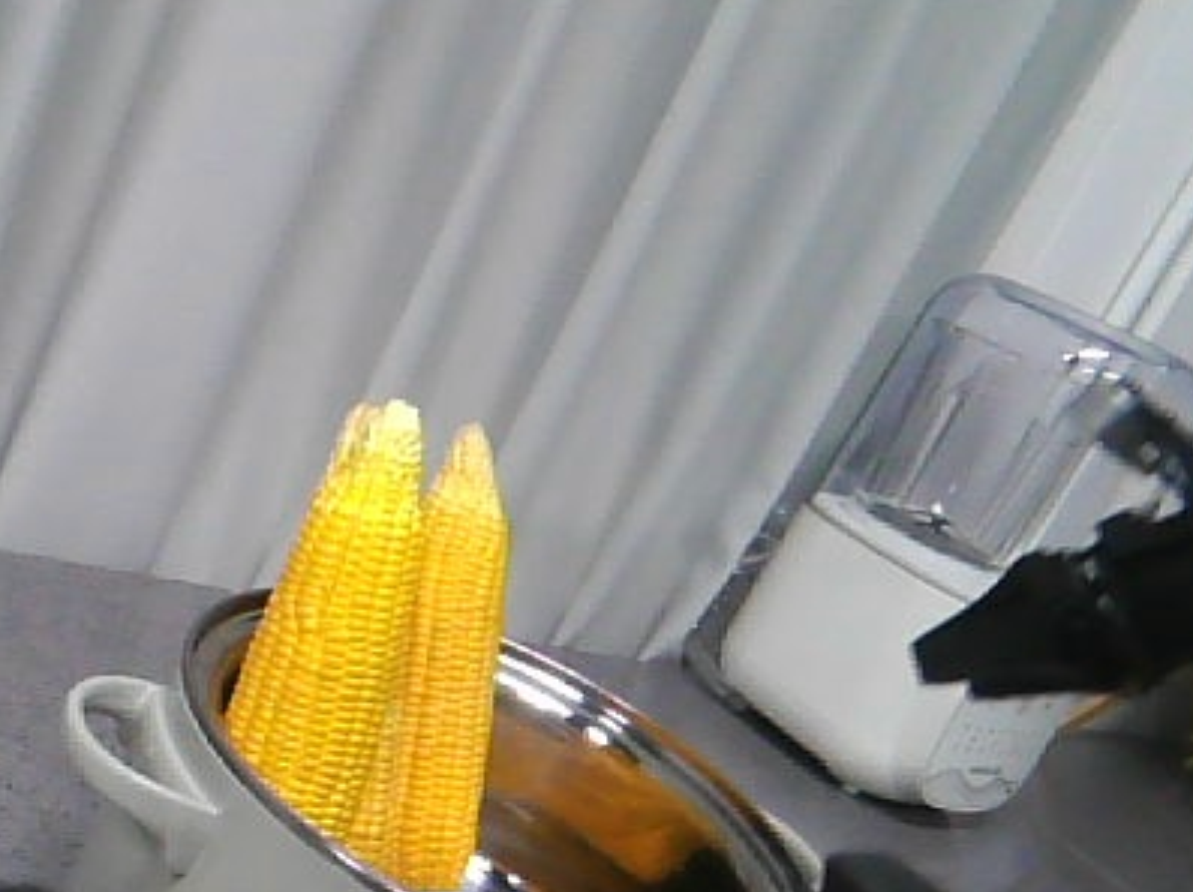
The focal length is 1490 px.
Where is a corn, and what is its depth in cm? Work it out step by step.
Pixel: (326, 656)
Edges: (273, 587), (403, 633)
Span in the image = sqrt((403 - 273)^2 + (633 - 587)^2) = 138 px
Physical span ≈ 4.4 cm
Depth = focal length * physical span / span in the image = 1490 * 4.4 / 138 = 47.5 cm
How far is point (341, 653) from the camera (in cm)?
46.5
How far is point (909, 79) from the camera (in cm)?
96.6
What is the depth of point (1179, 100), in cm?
108.6
